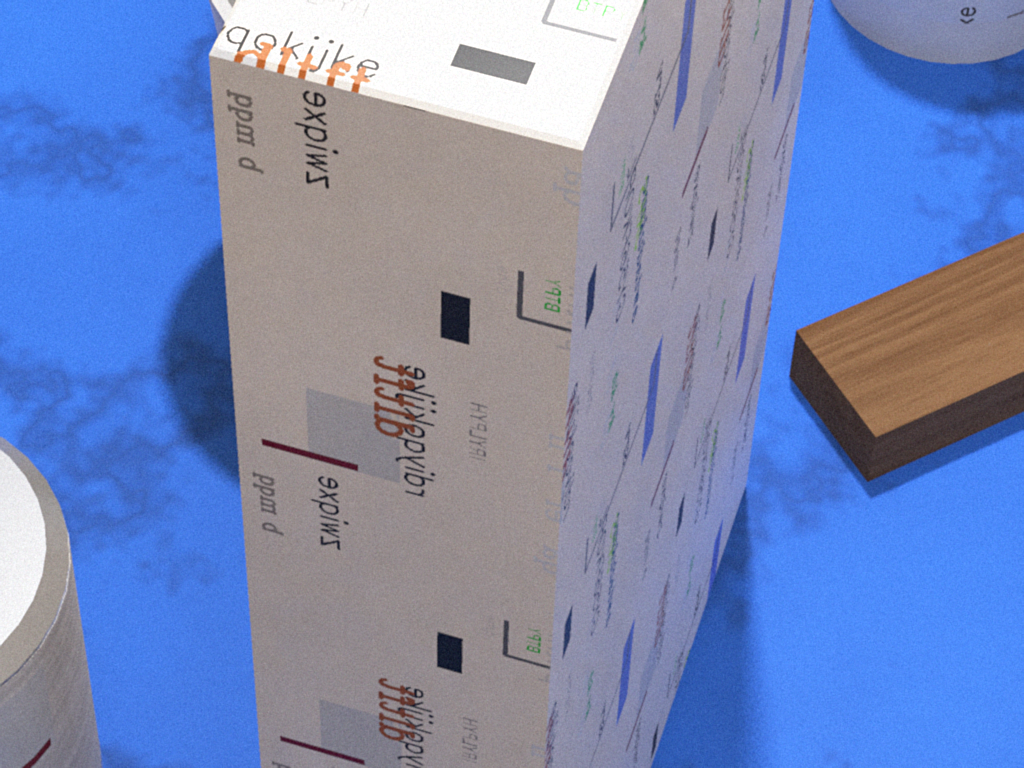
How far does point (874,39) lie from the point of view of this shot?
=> Roughly 84.7 cm
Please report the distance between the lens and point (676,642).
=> Roughly 70.0 cm
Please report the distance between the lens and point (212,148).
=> Roughly 82.1 cm
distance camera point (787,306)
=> Roughly 79.5 cm
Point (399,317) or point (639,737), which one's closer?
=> Point (399,317)
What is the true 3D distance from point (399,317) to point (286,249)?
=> Roughly 1.8 cm
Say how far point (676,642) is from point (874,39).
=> Roughly 21.2 cm
